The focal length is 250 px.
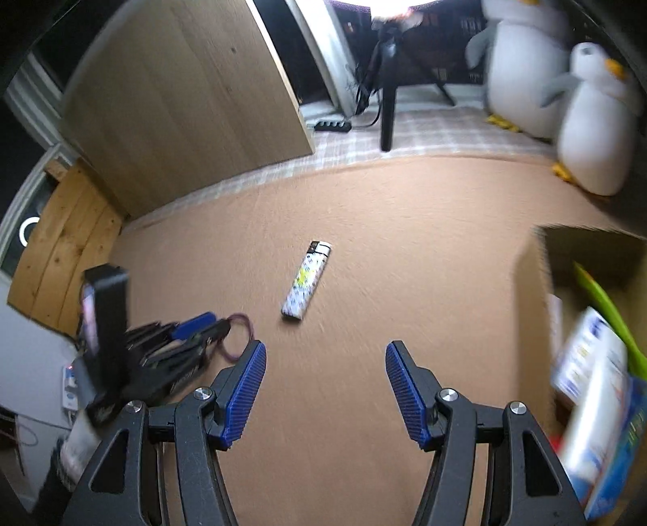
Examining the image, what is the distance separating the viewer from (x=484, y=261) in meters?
0.193

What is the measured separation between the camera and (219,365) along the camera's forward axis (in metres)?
0.240

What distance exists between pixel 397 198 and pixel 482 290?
0.133 m

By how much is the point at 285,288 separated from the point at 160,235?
345 mm

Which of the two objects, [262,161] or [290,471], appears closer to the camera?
[290,471]

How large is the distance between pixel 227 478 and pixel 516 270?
34.2 cm

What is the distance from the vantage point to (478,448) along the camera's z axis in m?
0.131

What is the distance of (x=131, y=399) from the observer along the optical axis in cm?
12.2

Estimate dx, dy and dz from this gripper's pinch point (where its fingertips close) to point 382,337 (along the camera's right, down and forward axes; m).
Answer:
(0.046, 0.010, 0.070)

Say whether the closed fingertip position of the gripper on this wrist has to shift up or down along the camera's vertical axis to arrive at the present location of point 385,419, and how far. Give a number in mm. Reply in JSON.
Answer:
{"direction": "down", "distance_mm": 71}

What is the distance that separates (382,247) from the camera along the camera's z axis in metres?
0.236

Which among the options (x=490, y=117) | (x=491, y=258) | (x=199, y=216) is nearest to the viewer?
(x=491, y=258)

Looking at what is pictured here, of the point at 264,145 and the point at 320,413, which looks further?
the point at 264,145

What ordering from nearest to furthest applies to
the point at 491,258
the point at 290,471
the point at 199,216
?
the point at 290,471
the point at 491,258
the point at 199,216

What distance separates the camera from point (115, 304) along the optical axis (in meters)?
0.122

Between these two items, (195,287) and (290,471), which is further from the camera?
(195,287)

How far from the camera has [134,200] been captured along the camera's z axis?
47.9cm

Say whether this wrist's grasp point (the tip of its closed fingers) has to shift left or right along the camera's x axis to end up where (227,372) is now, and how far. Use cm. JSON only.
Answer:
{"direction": "left", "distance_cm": 4.0}

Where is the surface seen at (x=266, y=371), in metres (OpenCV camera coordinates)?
(-0.055, 0.085, 0.220)

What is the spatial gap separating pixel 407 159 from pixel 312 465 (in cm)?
34.7

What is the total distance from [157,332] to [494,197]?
381 mm

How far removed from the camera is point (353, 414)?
0.179 meters

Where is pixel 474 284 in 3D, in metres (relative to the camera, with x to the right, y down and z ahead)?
(0.129, 0.003, 0.189)

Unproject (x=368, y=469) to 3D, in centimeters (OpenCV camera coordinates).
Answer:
(3.4, 14.8, 15.3)

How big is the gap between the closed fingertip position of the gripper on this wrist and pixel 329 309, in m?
0.099

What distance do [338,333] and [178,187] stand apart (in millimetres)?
462

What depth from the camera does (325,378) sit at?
0.200 m
